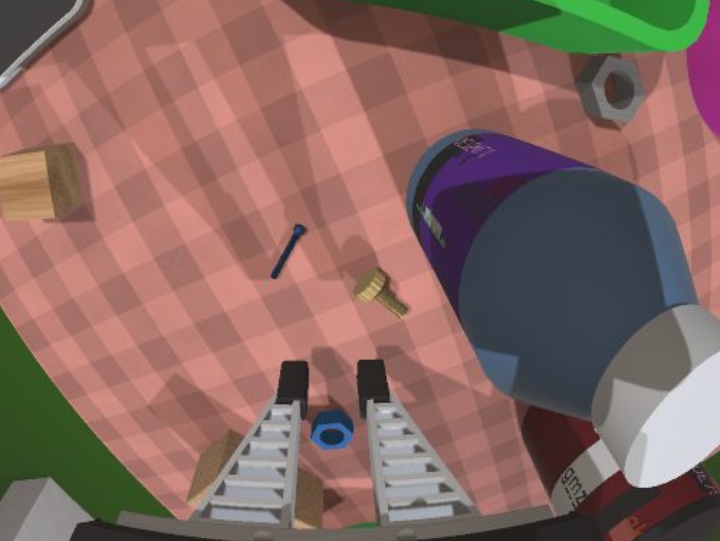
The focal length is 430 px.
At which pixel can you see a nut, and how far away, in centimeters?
(332, 436), 21.9 centimeters

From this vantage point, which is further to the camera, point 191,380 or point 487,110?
point 191,380

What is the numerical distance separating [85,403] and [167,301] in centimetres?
10.0

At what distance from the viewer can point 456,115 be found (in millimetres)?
160

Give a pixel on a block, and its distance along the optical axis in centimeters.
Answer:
(38, 182), 13.5 centimeters

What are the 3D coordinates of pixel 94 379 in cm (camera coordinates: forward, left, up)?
(20.3, 14.5, -6.2)

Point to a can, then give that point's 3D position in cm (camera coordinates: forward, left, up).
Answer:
(621, 508), at (13.6, -10.7, -9.7)

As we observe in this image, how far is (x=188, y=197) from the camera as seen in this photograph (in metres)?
0.166

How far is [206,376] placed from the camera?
0.203 m

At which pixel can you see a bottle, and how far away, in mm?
(579, 298), 70 mm

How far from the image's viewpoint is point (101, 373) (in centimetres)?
20.1

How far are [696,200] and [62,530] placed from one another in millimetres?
1995

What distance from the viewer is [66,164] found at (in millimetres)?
148

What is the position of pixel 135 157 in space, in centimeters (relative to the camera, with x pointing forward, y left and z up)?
(15.7, 9.2, 4.6)

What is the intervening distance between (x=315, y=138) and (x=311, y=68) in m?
0.027

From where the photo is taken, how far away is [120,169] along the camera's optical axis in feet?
0.521

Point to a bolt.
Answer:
[374, 289]

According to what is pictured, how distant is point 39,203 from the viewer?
139mm

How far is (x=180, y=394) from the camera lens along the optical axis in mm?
208

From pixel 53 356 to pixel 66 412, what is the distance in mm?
1290
